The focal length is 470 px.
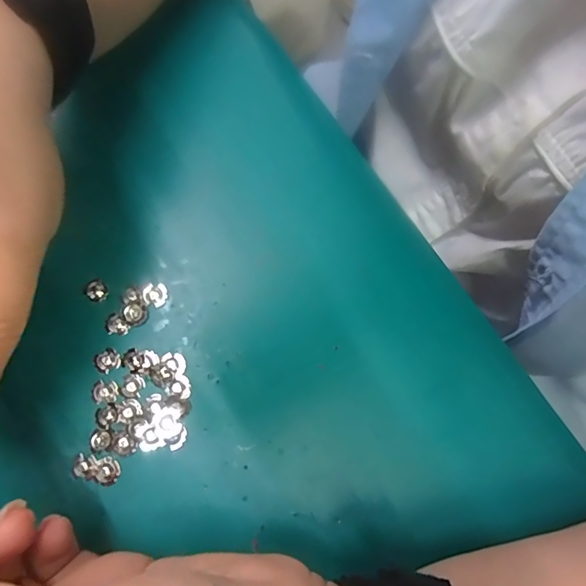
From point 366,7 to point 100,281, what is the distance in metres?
0.17

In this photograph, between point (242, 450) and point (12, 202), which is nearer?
point (12, 202)

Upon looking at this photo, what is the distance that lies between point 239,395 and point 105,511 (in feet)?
0.22

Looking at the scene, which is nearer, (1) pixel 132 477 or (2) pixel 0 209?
(2) pixel 0 209

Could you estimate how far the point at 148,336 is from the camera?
19.7 centimetres

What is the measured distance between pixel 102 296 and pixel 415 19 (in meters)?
0.18

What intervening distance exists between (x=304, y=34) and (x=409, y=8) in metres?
0.87

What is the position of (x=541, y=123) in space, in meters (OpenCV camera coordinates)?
(0.099, -0.067, 0.184)

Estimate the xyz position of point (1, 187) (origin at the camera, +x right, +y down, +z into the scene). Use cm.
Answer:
(-7.8, -2.8, 12.4)

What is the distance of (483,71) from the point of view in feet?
0.64

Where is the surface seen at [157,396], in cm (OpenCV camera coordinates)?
(-5.6, 4.2, 19.1)

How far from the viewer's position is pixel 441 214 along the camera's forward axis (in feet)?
0.94

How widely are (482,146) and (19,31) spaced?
184 millimetres

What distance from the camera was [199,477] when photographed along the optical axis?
185 millimetres

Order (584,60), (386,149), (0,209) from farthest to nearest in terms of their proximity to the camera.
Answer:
(386,149)
(584,60)
(0,209)

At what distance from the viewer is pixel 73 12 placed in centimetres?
15.5

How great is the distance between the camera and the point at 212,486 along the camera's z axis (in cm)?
18.4

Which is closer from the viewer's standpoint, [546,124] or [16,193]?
[16,193]

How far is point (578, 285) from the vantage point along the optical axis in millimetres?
196

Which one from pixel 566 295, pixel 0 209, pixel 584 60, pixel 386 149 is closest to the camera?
pixel 0 209

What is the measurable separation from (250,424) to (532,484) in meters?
0.12

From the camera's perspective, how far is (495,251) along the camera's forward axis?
24.8cm

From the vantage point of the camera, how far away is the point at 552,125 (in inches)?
7.21
